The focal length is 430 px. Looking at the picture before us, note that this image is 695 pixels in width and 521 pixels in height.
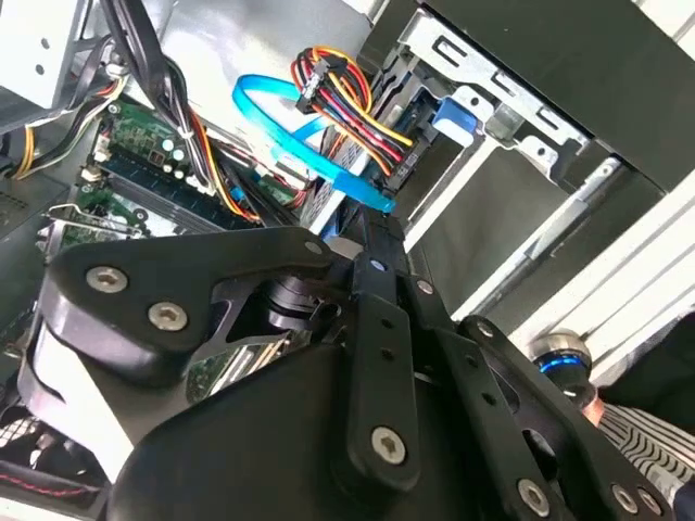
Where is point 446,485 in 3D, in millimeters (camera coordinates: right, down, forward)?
(17, 37, 70)

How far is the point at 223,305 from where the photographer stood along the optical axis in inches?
3.77

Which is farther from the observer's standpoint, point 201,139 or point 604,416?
point 604,416

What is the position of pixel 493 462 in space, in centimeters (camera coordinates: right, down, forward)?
(2.4, 3.3, 6.9)

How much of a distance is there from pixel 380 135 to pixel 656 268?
357 millimetres

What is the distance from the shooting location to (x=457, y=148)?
0.584ft

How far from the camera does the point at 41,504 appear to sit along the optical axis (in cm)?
29.8

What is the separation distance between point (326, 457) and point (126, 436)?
1.14 inches

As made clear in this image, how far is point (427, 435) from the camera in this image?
3.06 inches

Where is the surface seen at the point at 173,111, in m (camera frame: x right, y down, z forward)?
(-0.099, -0.085, 0.247)

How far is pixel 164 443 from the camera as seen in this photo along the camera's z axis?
0.184ft

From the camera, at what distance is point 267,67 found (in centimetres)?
30.4

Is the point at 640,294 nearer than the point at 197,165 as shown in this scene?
No

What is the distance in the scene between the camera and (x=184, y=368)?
0.070 m

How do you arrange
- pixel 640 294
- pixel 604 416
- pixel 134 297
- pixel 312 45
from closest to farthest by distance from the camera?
pixel 134 297 → pixel 312 45 → pixel 640 294 → pixel 604 416

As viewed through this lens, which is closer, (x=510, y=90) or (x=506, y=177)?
(x=510, y=90)

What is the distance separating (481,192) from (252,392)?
252 millimetres

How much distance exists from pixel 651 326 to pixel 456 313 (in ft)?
1.121

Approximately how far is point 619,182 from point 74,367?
0.609 ft

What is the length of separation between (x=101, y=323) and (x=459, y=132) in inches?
5.59

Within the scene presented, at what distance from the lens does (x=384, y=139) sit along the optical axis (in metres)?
0.175

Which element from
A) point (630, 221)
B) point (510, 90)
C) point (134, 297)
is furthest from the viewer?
point (630, 221)

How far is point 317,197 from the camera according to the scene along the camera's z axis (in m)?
0.242
